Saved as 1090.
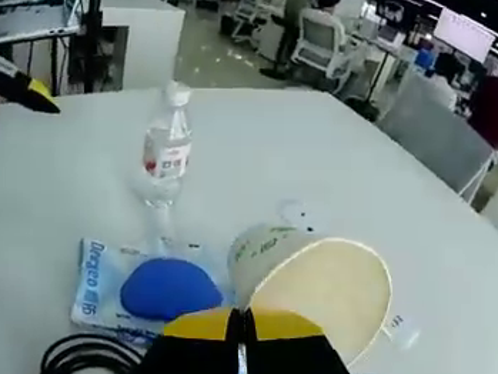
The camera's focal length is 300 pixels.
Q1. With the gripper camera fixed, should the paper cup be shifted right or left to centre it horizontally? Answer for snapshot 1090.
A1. Left

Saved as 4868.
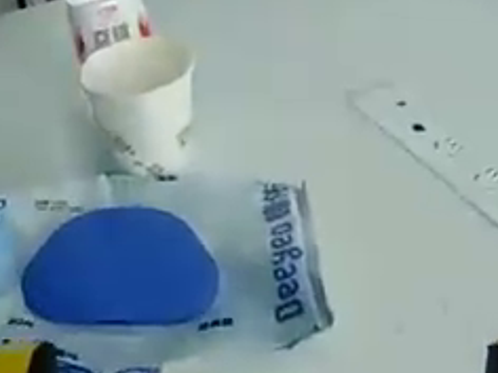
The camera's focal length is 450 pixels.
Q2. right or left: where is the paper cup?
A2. Left

